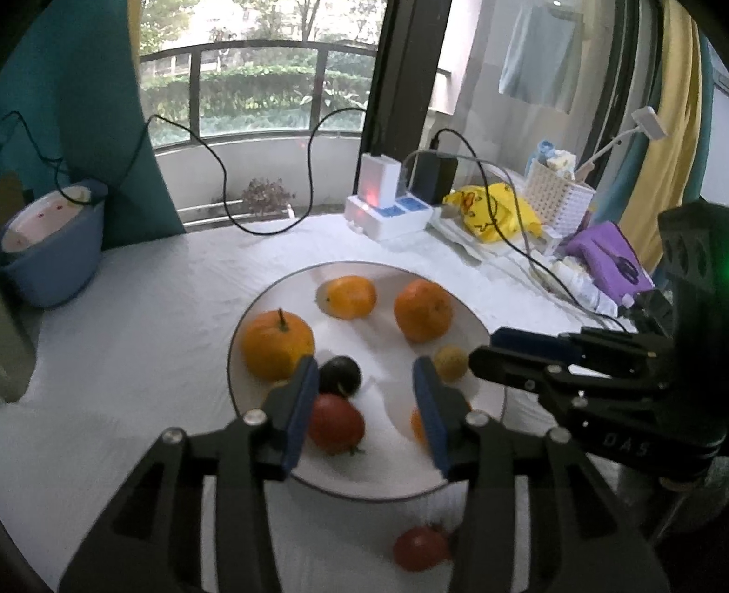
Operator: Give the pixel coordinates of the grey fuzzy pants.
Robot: No grey fuzzy pants in view, so I can't say.
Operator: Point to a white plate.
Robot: (378, 477)
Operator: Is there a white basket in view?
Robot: yep
